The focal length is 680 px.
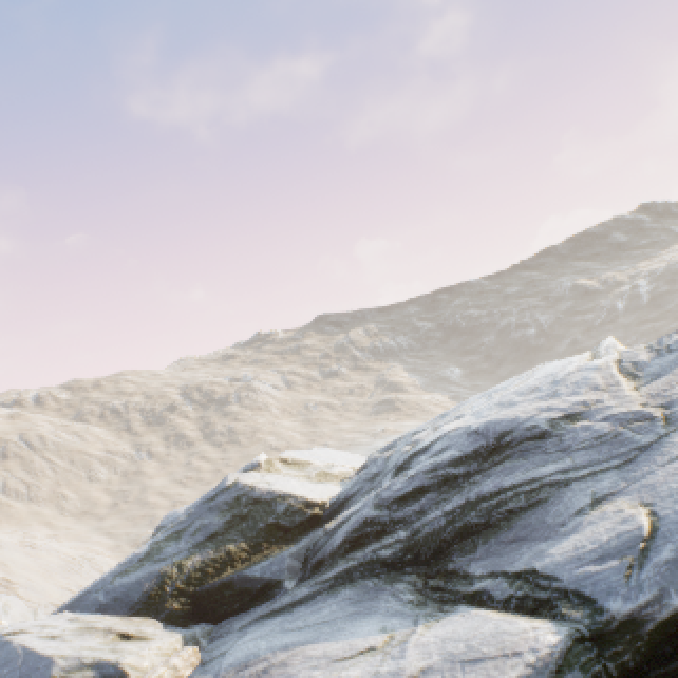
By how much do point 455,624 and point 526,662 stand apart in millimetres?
2370

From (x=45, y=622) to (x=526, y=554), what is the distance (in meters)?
13.3

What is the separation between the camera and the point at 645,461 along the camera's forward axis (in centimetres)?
1350

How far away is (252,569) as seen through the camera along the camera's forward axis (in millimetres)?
18890

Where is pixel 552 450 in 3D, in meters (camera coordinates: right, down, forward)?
(4.96, 2.70, 15.40)

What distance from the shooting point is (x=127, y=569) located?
19.9 m

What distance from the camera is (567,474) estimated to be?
47.5 feet

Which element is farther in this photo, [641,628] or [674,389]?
[674,389]

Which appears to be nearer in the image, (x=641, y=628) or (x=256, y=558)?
(x=641, y=628)

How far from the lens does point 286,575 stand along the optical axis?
18.5 meters

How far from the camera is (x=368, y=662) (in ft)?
38.6

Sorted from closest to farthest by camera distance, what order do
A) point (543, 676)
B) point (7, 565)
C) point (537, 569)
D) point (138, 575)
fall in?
point (543, 676) → point (537, 569) → point (138, 575) → point (7, 565)

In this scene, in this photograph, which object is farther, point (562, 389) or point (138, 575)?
point (138, 575)

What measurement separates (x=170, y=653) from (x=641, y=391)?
1351 centimetres

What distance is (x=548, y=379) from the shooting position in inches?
742

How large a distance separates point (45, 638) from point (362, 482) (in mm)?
9957

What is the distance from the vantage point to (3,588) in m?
67.2

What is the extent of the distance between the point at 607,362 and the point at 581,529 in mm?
6529

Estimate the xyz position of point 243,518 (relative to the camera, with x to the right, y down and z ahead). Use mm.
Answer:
(-2997, 5823, 21049)

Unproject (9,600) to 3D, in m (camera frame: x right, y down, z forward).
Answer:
(-13.66, 11.04, 27.49)

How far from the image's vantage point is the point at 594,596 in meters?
10.6

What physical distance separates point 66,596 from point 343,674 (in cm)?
7009

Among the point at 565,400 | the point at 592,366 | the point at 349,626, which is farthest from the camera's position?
the point at 592,366
